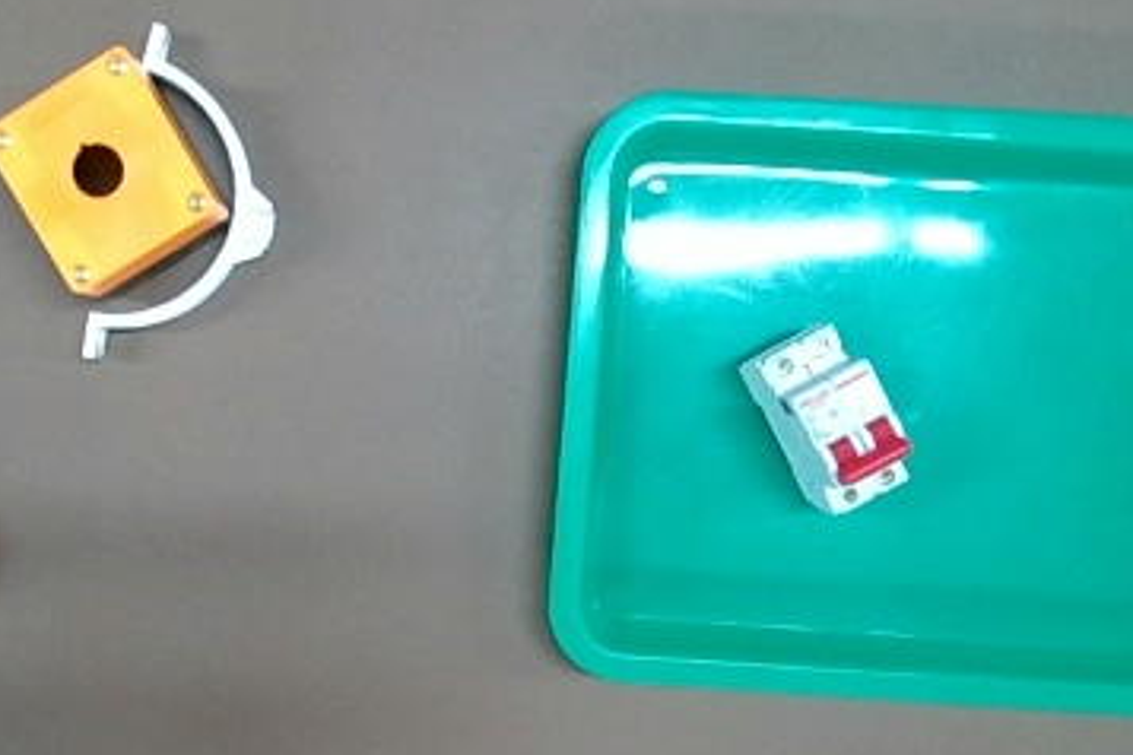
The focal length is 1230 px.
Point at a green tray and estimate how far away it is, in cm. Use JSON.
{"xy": [1090, 302], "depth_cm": 55.6}
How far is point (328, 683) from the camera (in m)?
0.599
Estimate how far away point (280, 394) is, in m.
0.579
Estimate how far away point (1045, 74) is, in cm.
54.3
